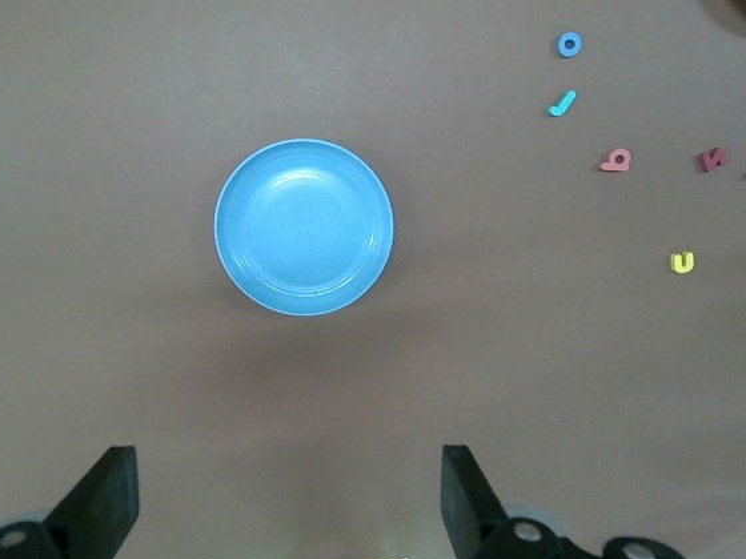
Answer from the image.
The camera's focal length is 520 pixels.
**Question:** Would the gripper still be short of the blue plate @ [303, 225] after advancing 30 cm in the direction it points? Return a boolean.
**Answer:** true

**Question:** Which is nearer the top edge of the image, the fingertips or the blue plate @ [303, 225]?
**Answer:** the blue plate @ [303, 225]

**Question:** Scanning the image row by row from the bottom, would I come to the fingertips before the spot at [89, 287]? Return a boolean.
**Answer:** true

